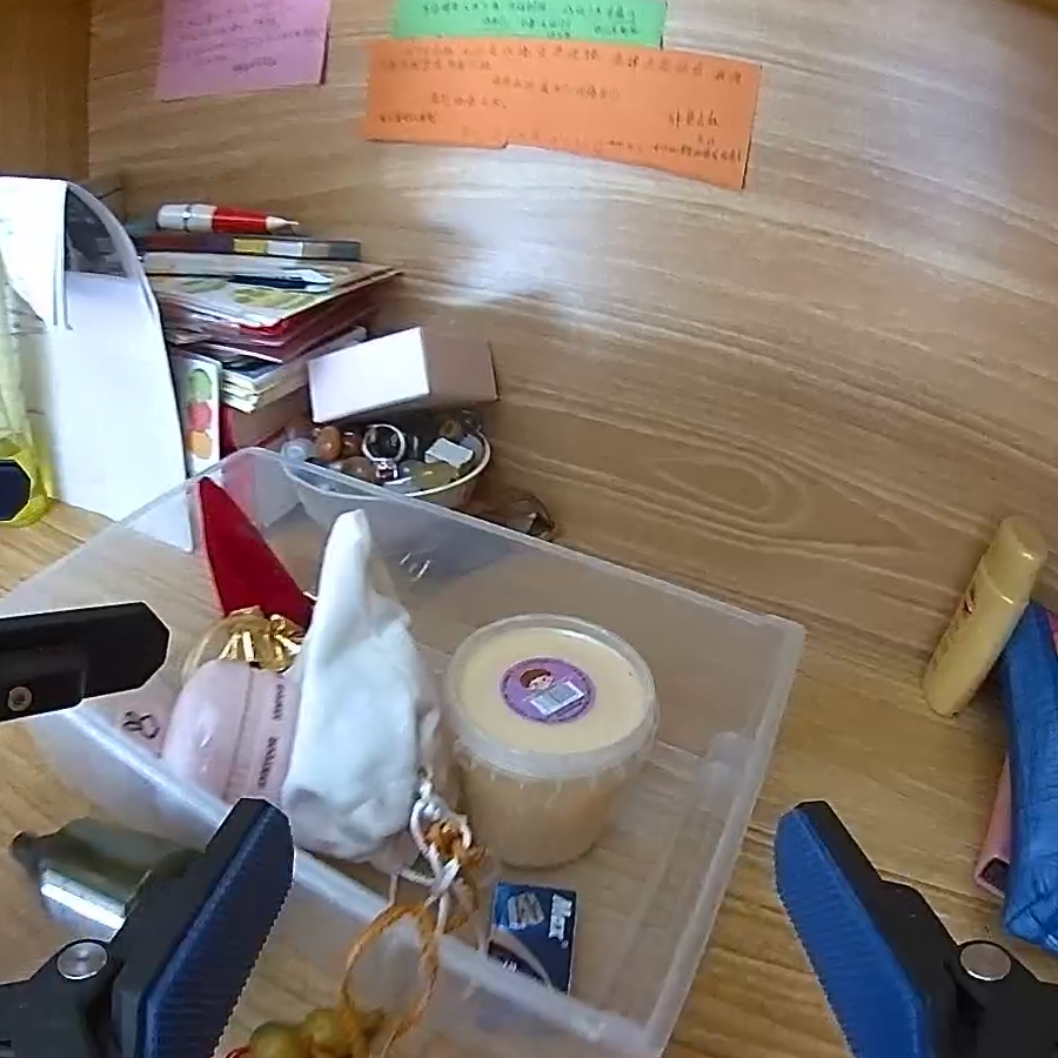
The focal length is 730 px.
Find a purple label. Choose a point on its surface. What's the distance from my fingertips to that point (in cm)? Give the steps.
Where the fingertips would meet: at (535, 826), depth ≈ 12.9 cm
Purple label: at (543, 689), depth ≈ 22.6 cm
Forward = object depth - fingertip depth = 22.6 - 12.9 = 9.7 cm
Right of the fingertips ≈ 0.3 cm
Down from the fingertips ≈ -1.7 cm
Distance = √(forward² + right² + down²) = √(9.7² + 0.3² + (-1.7)²) = 9.9 cm
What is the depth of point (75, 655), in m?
0.118
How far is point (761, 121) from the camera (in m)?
0.259
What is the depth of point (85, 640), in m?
0.121
